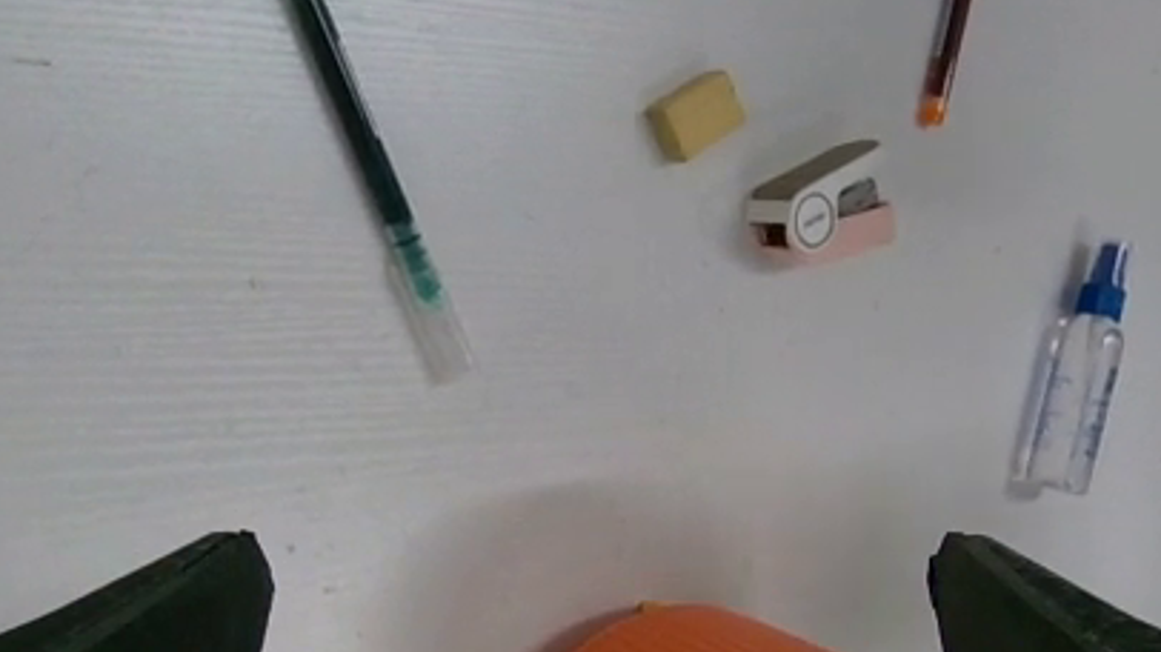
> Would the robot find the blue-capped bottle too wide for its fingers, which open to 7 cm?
no
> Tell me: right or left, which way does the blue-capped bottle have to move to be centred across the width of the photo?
left
